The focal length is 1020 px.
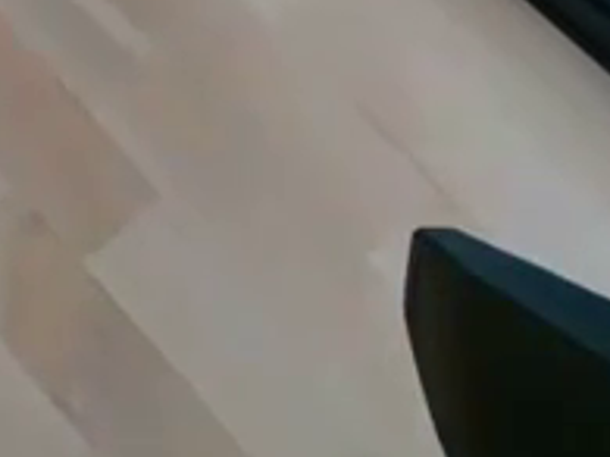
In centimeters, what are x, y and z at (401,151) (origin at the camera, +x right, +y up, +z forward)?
(4.0, 3.5, 47.7)

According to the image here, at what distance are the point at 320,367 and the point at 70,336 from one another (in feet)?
0.34

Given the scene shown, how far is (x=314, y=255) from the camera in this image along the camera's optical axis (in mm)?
458

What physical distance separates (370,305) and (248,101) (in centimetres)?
10.3

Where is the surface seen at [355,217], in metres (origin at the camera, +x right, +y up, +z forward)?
(0.019, 0.006, 0.466)

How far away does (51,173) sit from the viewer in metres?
0.45

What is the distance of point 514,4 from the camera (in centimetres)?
50.3

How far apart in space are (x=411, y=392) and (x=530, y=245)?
8.4 centimetres

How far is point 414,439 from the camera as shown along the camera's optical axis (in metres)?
0.45

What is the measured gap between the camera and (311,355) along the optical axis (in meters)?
0.45

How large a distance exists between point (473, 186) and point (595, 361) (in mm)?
396

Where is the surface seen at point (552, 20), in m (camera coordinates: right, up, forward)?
(0.110, 0.097, 0.503)

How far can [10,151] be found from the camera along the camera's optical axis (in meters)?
0.45

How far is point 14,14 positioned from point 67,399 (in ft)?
0.59

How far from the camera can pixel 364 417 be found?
17.55 inches

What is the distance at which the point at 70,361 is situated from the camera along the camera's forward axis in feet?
1.41

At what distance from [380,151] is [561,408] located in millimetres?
387

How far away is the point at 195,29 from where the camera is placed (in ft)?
1.55
